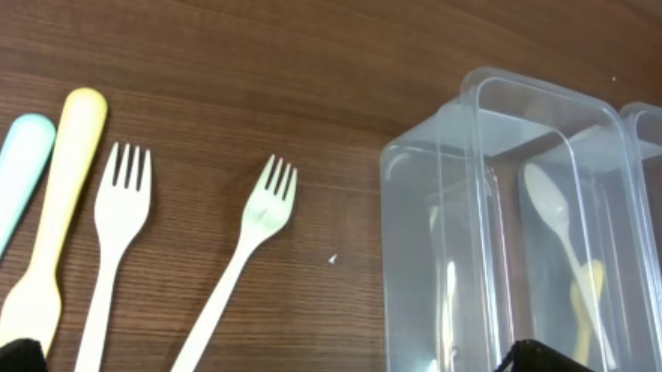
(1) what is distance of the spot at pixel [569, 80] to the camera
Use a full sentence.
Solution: The camera is separated from the spot at pixel [569, 80] by 49.2 centimetres.
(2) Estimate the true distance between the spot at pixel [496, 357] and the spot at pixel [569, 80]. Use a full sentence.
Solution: The actual distance between the spot at pixel [496, 357] and the spot at pixel [569, 80] is close to 34.5 centimetres.
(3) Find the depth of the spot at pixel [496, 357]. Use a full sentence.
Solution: From where the picture was taken, the spot at pixel [496, 357] is about 24.0 centimetres away.
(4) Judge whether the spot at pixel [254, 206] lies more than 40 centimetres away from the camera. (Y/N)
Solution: N
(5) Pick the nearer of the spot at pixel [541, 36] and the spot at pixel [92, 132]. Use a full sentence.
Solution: Of the spot at pixel [541, 36] and the spot at pixel [92, 132], the lower depth value goes to the spot at pixel [92, 132].
